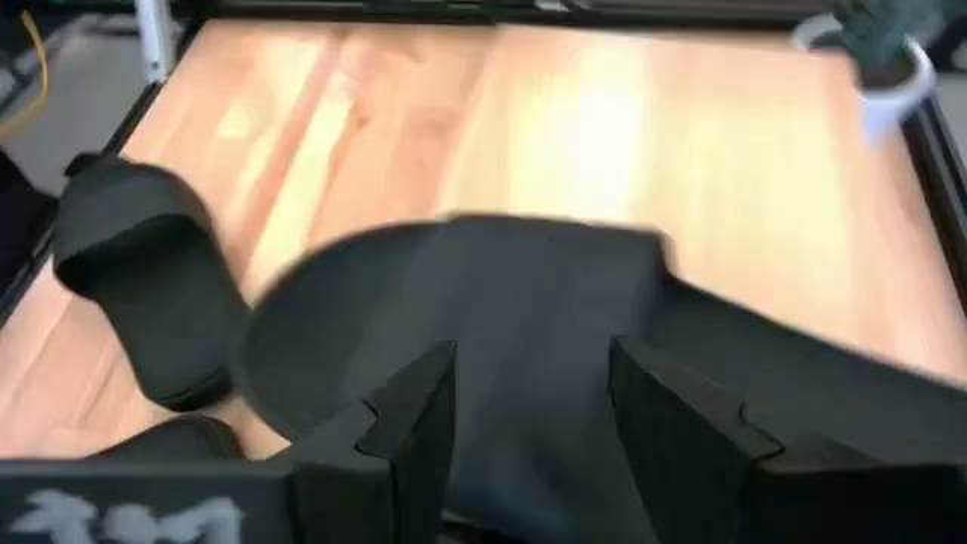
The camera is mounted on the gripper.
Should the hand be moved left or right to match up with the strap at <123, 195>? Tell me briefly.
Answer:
For alignment with the strap at <123, 195>, the direction of travel is left.
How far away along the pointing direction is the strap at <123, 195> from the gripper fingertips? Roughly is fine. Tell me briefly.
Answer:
Along the tool axis, the strap at <123, 195> sits beyond the tool tip by 0.29 meters.
